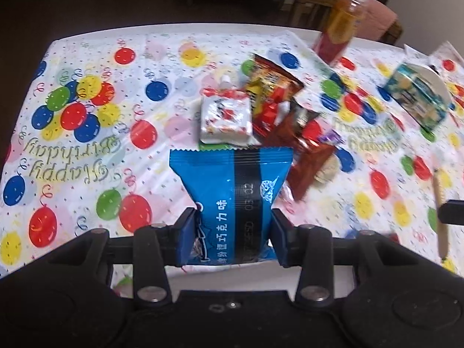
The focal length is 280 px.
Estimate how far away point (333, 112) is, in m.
0.474
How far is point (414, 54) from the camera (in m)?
0.716
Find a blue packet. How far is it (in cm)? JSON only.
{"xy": [233, 187], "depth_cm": 13.8}
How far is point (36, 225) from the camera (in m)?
0.269
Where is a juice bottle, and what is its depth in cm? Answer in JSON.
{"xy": [348, 12], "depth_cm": 44.8}
